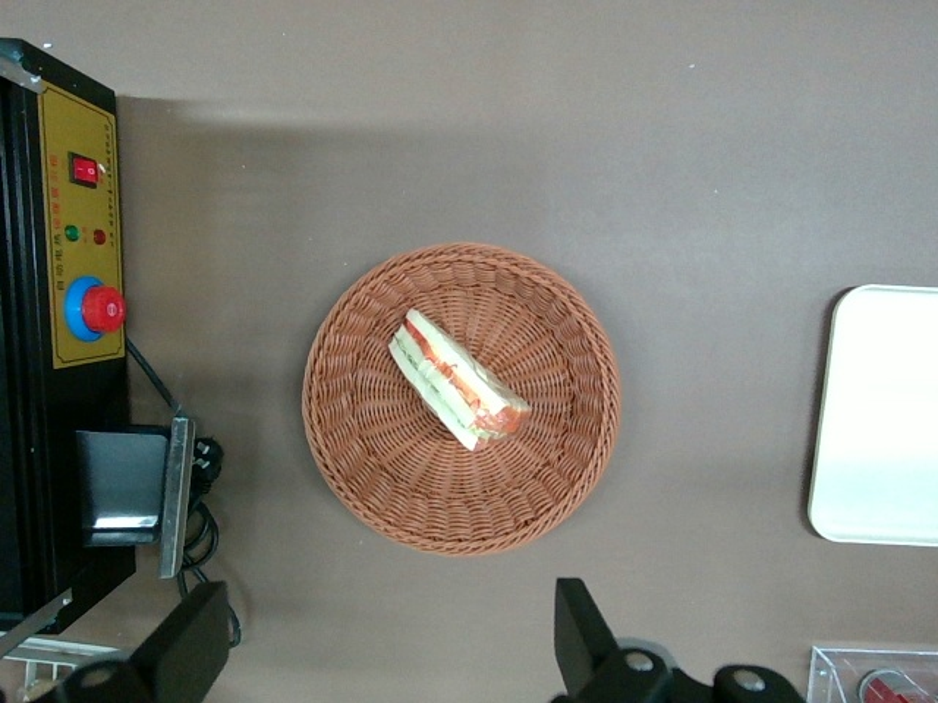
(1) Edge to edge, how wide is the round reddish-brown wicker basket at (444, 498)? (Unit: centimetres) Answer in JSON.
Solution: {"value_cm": 29.2}
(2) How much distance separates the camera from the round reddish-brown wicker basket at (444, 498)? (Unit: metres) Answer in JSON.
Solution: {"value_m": 0.577}
